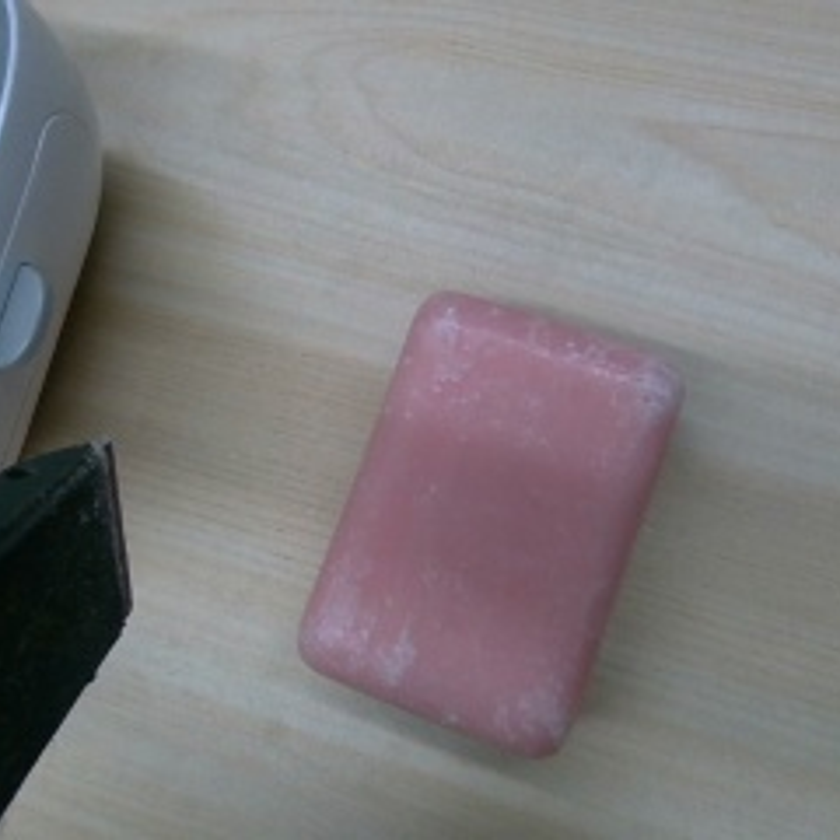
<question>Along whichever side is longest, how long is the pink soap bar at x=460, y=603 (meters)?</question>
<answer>~0.074 m.</answer>
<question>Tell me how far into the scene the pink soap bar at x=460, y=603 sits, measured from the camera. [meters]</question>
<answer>~0.134 m.</answer>
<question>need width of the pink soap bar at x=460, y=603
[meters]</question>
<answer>~0.049 m.</answer>
